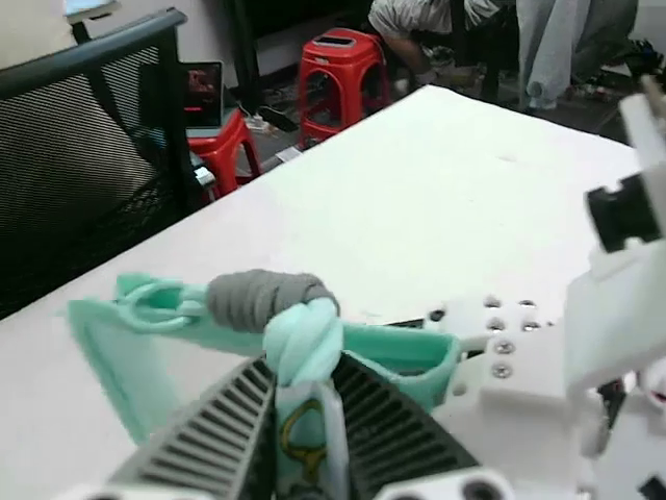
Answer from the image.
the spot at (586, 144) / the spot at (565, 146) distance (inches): 1.0
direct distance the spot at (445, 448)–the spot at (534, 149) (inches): 21.3
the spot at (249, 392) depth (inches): 3.9
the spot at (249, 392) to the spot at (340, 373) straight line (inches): 0.8
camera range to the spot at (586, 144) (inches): 21.7
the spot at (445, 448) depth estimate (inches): 3.3
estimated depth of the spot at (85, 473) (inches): 13.7
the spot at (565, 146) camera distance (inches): 21.7
